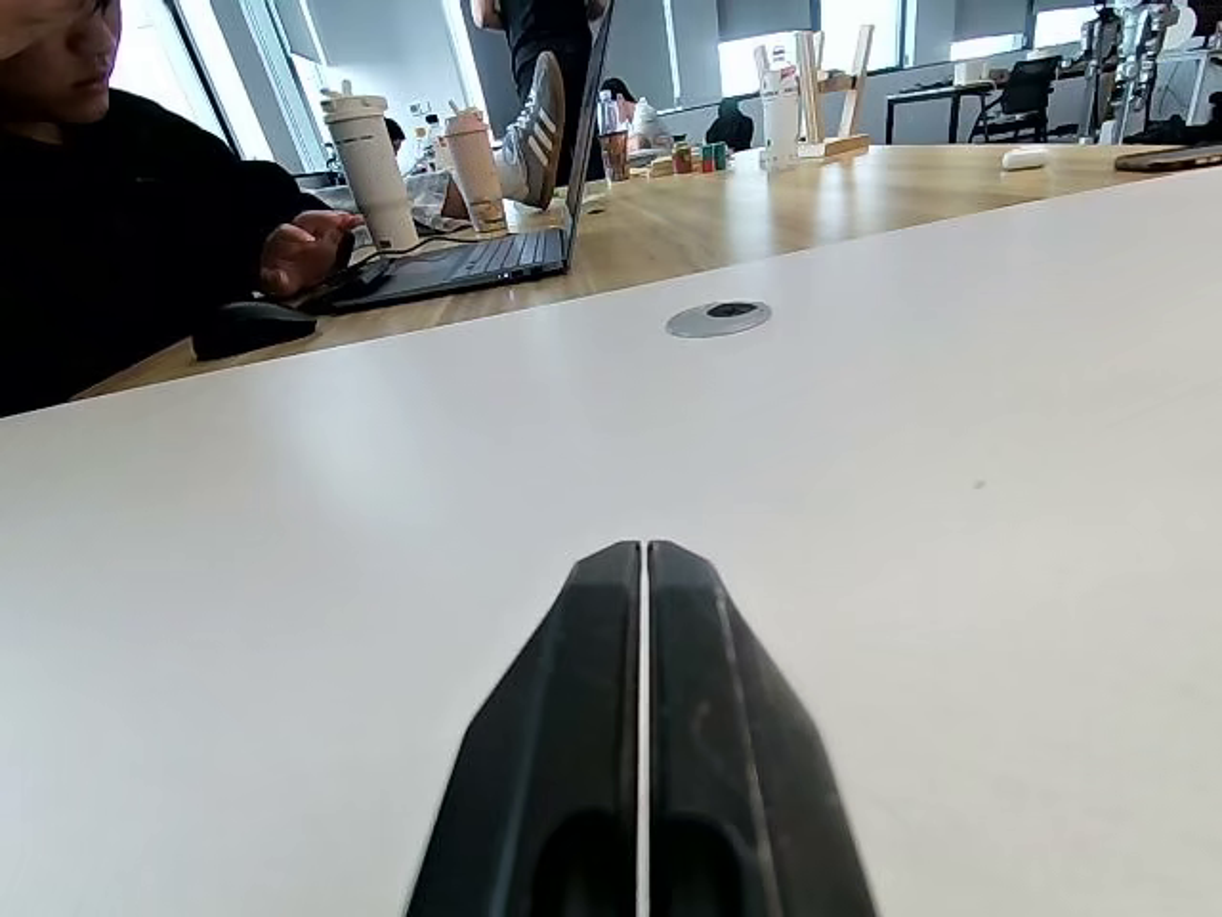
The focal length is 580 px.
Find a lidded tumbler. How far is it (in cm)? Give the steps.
Location: (369, 165)
Edge pixels: (347, 176), (397, 164)
Apparent size = sqrt((397 - 347)^2 + (176 - 164)^2) = 51 px
True size ≈ 7.1 cm
Depth = focal length * true size / apparent size = 580 * 7.1 / 51 = 80.7 cm
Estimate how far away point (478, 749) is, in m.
0.06
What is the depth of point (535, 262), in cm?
56.9
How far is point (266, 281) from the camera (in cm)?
67.4
